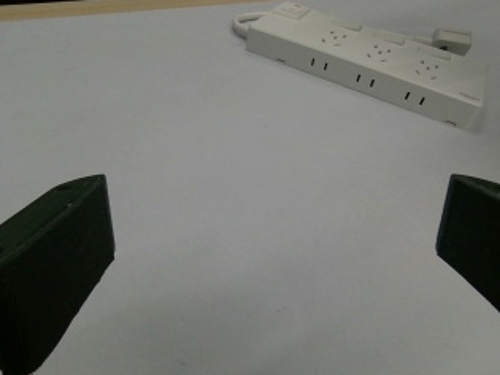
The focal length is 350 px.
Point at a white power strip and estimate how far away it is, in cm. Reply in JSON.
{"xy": [376, 61], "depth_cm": 30.2}
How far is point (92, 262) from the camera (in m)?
0.083
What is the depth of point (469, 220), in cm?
8.5
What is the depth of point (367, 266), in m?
0.186
